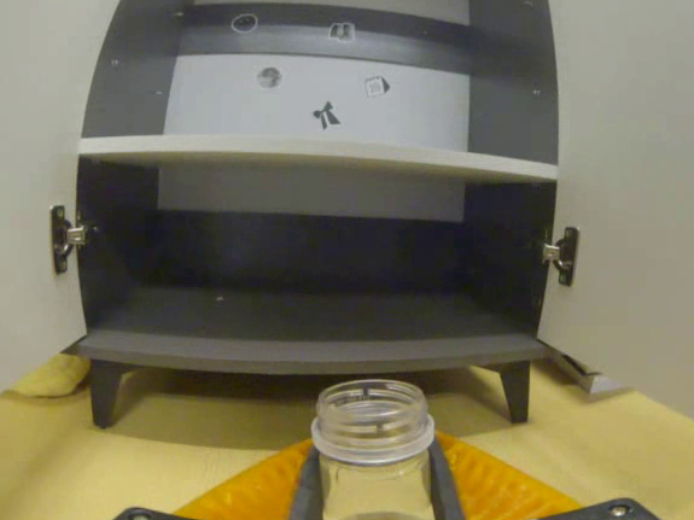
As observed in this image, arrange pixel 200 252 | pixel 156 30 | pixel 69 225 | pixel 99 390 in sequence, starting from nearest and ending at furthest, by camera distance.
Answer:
pixel 69 225 → pixel 99 390 → pixel 156 30 → pixel 200 252

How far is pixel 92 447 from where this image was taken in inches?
12.41

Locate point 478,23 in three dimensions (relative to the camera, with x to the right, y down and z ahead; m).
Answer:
(0.226, -0.475, 0.534)

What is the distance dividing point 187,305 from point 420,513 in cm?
42.7

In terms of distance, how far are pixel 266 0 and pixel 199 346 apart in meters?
0.63

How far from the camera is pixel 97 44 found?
0.859 feet

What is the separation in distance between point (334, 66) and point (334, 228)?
0.31 m

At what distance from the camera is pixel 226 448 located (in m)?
0.36

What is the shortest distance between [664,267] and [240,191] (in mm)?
534

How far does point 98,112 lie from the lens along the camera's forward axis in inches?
12.62

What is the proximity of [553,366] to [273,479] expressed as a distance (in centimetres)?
57.8

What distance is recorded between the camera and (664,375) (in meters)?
0.21

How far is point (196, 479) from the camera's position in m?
0.31

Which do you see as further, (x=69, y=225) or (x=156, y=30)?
(x=156, y=30)

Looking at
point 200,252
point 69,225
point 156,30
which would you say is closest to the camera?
point 69,225

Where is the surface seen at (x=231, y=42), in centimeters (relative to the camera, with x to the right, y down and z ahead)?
(-20.3, -41.0, 53.3)

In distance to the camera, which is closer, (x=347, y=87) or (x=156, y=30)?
(x=156, y=30)

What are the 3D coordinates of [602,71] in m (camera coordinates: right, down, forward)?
(0.242, -0.203, 0.267)

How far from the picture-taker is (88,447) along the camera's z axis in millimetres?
313

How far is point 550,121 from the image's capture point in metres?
0.37

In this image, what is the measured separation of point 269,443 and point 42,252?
0.32 m

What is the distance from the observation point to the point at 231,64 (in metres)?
0.54

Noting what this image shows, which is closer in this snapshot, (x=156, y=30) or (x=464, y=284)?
(x=156, y=30)
